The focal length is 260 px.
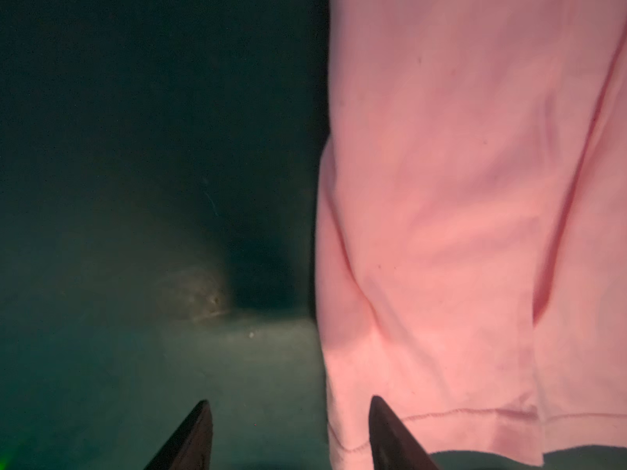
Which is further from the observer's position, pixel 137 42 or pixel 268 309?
pixel 268 309

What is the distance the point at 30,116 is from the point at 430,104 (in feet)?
0.53

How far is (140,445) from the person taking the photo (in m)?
0.15

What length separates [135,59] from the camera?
0.10 meters

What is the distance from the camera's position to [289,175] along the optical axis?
0.12 metres

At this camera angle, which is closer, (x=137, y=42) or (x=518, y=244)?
(x=137, y=42)

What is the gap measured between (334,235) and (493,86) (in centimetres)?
8.3

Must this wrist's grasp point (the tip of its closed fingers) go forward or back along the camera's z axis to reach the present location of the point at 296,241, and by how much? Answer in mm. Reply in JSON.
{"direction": "forward", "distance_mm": 35}

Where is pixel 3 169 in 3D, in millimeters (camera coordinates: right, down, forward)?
(-131, -26, 100)

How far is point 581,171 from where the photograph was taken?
0.13 meters

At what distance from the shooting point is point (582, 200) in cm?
13.1

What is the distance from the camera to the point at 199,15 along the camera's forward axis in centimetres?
9.8

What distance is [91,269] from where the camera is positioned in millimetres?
116

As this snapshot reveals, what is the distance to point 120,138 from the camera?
10.4 centimetres

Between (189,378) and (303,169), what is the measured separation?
0.401ft

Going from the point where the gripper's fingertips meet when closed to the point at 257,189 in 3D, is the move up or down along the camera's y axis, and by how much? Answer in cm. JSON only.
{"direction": "up", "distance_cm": 7.2}

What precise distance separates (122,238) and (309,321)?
0.326 ft

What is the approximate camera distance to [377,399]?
0.09m

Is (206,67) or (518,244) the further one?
(518,244)

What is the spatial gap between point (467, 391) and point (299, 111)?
161 millimetres

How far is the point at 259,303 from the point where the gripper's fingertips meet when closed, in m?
0.05

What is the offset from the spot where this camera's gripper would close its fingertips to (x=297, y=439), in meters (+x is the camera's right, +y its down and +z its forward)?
(-0.001, 0.066, 0.068)

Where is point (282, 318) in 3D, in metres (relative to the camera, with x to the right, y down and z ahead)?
(-0.017, 0.041, 0.137)

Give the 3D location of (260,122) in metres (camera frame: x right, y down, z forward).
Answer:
(-0.023, -0.044, 0.111)

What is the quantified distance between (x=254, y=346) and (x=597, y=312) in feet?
0.60
